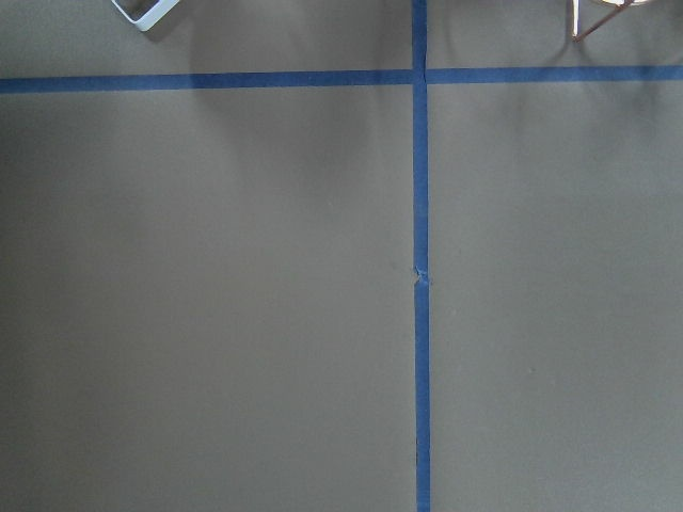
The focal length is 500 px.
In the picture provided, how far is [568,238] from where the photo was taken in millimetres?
341

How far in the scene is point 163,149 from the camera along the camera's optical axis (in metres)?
0.335

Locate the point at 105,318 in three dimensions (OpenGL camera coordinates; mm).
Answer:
(-164, -41, -344)

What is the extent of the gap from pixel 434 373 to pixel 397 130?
6.70 inches

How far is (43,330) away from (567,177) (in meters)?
0.376

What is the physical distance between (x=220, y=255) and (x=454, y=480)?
0.755 ft

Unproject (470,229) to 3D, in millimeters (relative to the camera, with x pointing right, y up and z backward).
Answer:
(88, 20, -340)

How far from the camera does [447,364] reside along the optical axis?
34.8 centimetres

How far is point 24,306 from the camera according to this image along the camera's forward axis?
0.343 m

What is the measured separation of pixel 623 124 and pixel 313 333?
25.5 centimetres

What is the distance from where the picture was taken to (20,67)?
12.97 inches

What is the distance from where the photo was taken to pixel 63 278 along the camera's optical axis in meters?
0.341

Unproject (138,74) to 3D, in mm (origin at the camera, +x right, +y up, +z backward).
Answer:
(-136, 123, -330)

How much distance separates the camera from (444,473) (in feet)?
1.165

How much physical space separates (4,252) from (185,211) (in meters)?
0.128

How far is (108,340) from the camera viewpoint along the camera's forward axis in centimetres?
34.5

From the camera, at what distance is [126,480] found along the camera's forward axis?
0.354 meters

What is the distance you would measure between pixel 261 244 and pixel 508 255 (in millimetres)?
170
